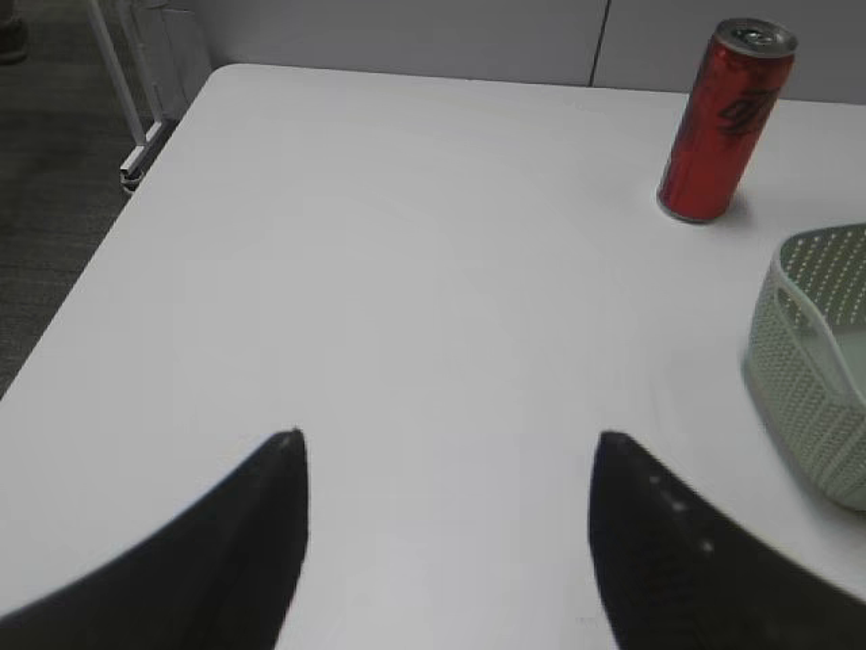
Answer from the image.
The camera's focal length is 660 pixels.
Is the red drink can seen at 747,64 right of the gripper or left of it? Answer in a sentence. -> To grasp the red drink can seen at 747,64, the jaws have to slide right.
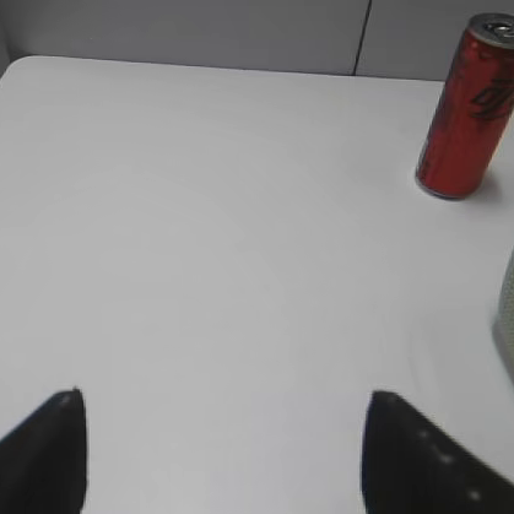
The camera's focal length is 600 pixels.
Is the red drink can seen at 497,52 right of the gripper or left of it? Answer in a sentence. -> To grasp the red drink can seen at 497,52, the jaws have to slide right.
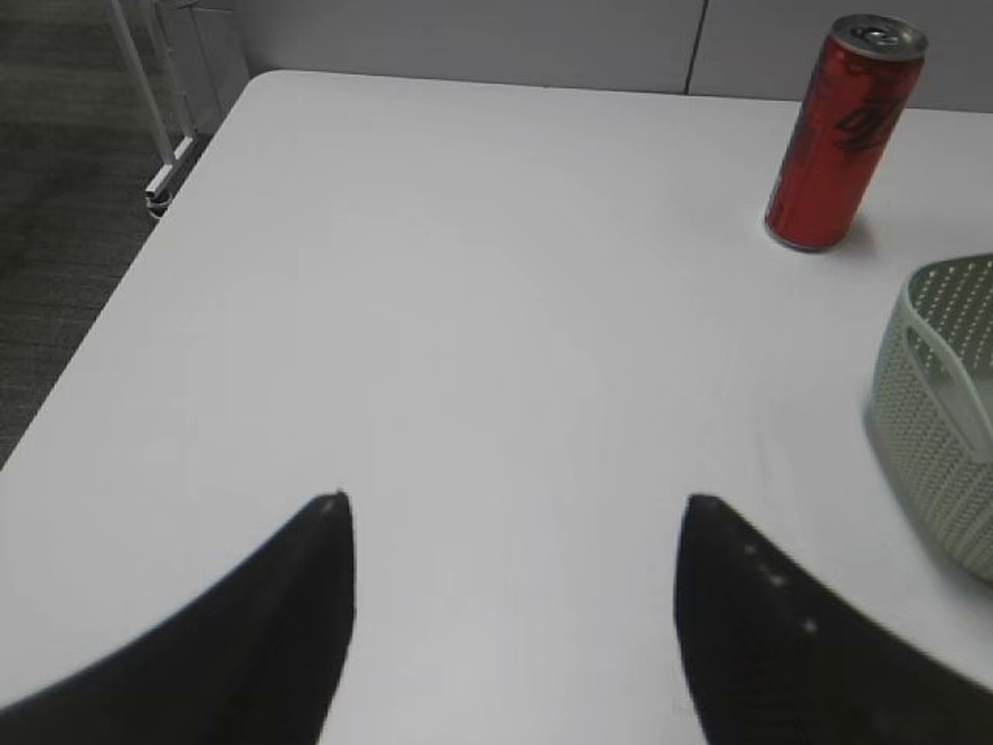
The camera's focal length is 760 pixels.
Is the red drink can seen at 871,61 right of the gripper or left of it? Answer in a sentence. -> To grasp the red drink can seen at 871,61, the jaws have to slide right.
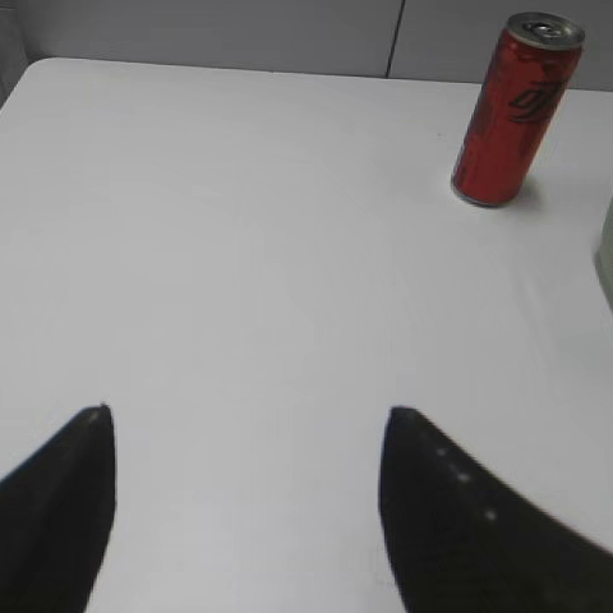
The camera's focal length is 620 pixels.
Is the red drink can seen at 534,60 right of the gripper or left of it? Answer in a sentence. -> To grasp the red drink can seen at 534,60, the jaws have to slide right.
